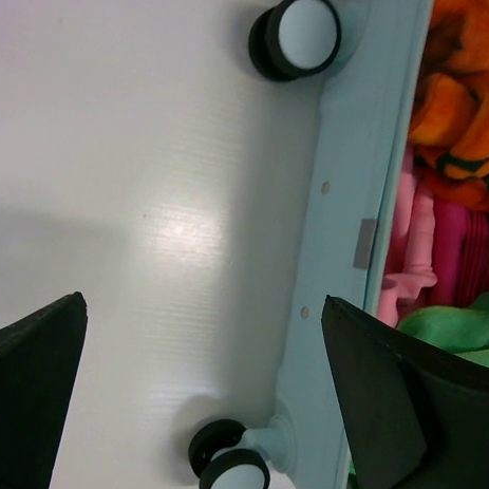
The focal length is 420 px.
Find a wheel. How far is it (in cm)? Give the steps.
Position in the image: (236, 480)
Edges: (200, 477), (269, 477)
Size in pixels = 269 - 200 = 69 px
Physical size: about 5.4 cm
Distance from the camera = focal length * physical size / size in pixels = 420 * 5.4 / 69 = 32.9 cm
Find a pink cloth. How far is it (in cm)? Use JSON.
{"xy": [409, 274], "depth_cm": 30.9}
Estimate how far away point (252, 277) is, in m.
0.35
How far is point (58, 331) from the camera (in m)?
0.12
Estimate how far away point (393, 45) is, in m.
0.25
